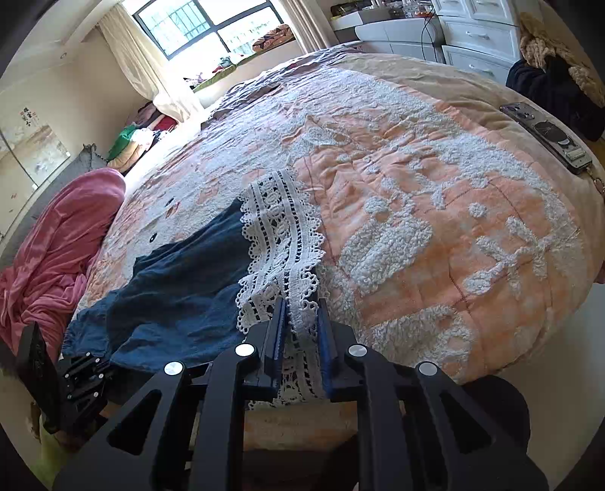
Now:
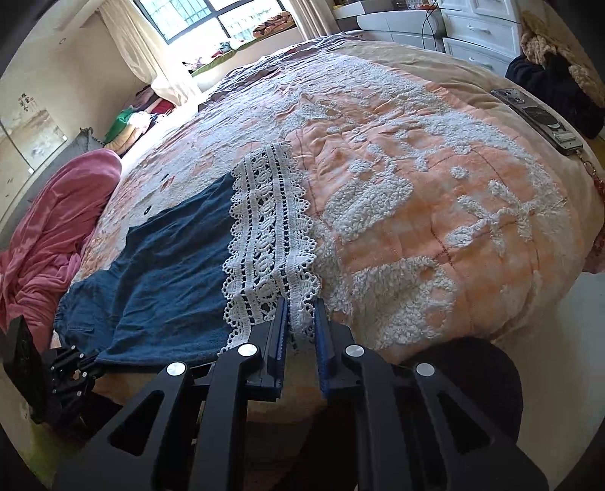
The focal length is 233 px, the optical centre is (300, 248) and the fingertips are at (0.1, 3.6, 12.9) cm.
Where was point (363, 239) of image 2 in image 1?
[383, 291]
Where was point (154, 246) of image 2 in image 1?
[162, 278]
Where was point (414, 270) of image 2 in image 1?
[433, 321]
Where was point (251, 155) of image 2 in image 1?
[258, 180]
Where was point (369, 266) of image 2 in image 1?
[389, 319]
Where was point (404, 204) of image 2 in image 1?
[423, 251]
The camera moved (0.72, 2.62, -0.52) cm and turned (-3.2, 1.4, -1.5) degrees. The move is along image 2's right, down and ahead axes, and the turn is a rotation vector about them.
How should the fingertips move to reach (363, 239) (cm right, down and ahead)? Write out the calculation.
In image 1: (383, 291)
Lens distortion: too large to triangulate
Depth by eye ≈ 14.7 cm
Right of the camera = (x − centre x) × depth ÷ focal length = (363 − 300) × 14.7 ÷ 233 = 4.0 cm
Down from the camera = (y − centre y) × depth ÷ focal length = (239 − 248) × 14.7 ÷ 233 = -0.6 cm
Offset = (right, down, depth) − fingertips = (4.0, -0.6, 14.7) − (0.1, 3.6, 12.9) = (3.9, -4.2, 1.8) cm
If I closed now, would that point be between the fingertips? no
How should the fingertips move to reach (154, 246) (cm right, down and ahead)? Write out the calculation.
In image 1: (162, 278)
Lens distortion: too large to triangulate
Depth by eye ≈ 23.4 cm
Right of the camera ≈ -17.1 cm
Down from the camera ≈ -0.2 cm
Offset = (right, down, depth) − fingertips = (-17.1, -0.2, 23.4) − (0.1, 3.6, 12.9) = (-17.2, -3.8, 10.5) cm
If I closed now, would that point be between the fingertips? no
